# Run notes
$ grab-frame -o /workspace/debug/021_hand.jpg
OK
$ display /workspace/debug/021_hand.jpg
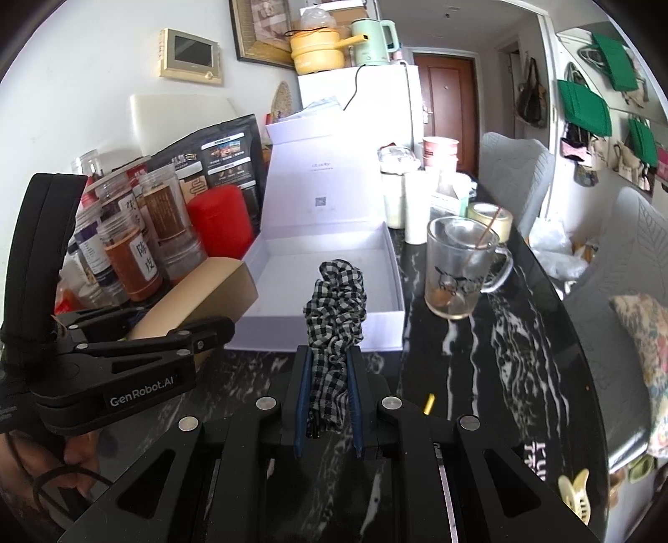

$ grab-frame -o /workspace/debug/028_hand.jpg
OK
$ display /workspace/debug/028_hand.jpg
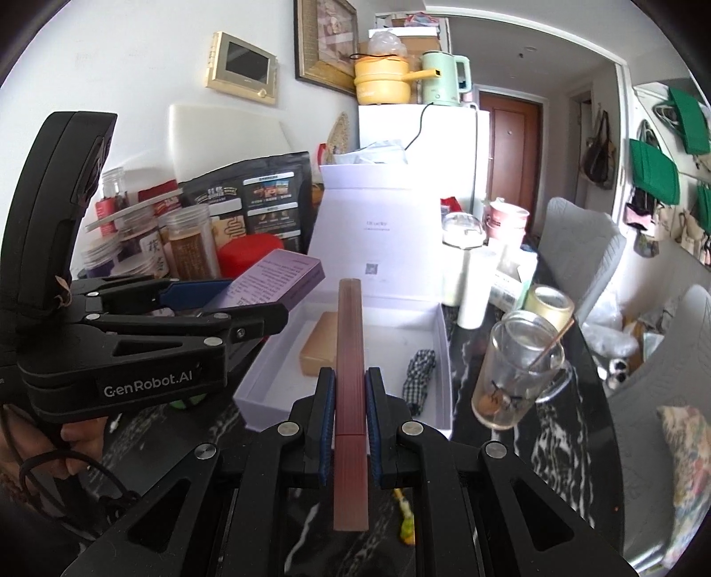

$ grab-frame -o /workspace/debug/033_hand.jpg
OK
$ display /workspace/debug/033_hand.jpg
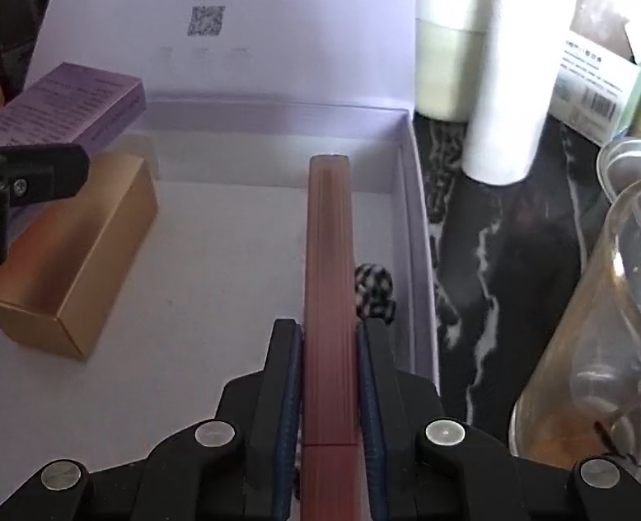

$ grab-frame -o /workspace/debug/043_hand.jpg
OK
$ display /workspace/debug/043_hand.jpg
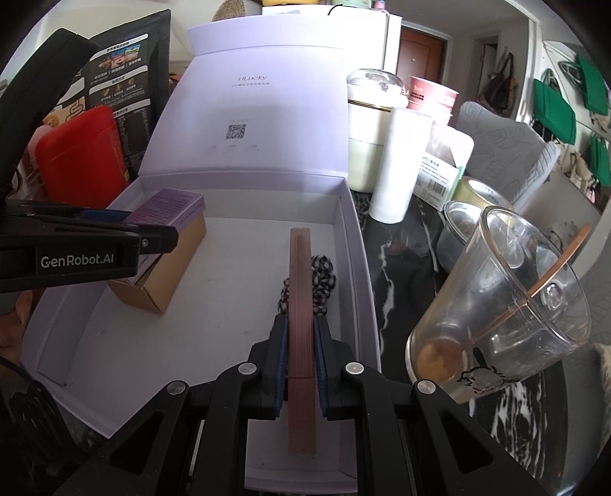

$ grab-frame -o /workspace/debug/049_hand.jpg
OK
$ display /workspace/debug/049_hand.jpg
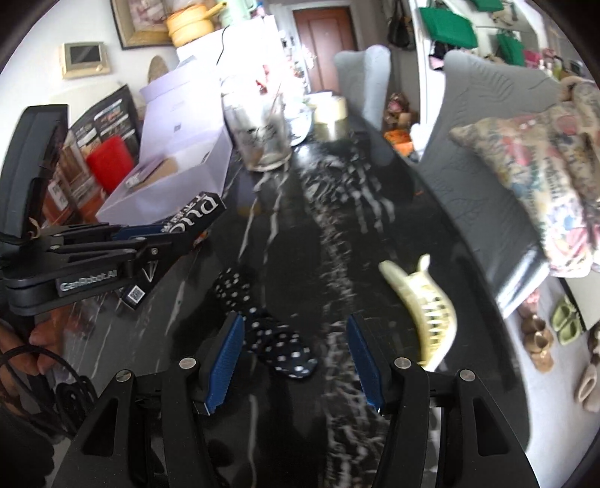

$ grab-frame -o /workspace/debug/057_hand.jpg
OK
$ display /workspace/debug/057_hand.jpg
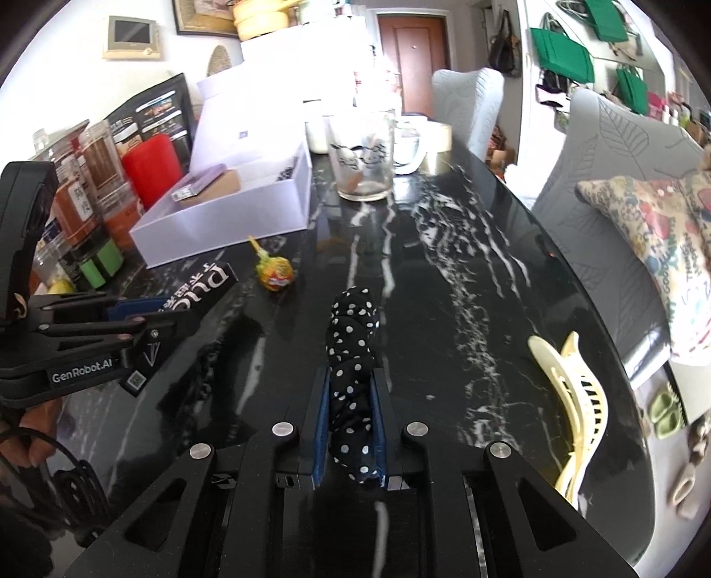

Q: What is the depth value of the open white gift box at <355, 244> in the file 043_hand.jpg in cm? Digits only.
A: 15.0
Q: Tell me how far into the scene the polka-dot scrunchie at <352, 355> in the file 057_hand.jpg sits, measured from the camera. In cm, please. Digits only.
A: 12.0
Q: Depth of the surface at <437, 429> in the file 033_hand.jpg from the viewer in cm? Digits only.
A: 8.3
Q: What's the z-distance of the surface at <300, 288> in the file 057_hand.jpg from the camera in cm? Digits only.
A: 21.8
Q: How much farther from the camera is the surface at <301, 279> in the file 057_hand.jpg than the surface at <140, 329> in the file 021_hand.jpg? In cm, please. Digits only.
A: 8.8
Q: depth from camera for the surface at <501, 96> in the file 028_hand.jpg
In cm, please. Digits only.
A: 241.6
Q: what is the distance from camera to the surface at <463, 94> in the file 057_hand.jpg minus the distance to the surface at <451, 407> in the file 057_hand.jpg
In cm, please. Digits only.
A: 44.6
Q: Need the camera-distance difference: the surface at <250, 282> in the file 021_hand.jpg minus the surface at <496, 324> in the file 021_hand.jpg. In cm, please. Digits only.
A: -8.8
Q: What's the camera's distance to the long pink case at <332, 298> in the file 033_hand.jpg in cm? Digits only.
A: 12.8
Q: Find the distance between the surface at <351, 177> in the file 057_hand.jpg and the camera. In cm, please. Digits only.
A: 28.9
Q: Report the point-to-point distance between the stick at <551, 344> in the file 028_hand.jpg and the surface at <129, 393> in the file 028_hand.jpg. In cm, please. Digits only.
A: 33.2
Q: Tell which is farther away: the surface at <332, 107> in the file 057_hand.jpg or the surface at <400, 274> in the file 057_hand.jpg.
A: surface at <332, 107> in the file 057_hand.jpg
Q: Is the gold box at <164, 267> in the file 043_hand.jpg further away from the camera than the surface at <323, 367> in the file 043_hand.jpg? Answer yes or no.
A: Yes.
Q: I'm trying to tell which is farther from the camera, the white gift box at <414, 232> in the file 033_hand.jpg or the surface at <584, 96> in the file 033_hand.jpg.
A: surface at <584, 96> in the file 033_hand.jpg
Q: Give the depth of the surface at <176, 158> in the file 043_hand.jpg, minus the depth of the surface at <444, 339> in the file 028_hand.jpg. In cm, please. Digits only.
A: -12.7
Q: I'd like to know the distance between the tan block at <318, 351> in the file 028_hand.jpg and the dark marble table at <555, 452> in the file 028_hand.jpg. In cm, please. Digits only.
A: 33.0
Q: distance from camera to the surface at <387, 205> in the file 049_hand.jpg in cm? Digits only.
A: 22.4
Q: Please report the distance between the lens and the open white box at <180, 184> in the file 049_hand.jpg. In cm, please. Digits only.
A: 27.6
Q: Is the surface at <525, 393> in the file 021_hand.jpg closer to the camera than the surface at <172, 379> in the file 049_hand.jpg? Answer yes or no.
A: No.
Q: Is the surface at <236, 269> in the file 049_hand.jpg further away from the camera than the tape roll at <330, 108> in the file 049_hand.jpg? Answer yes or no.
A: No.
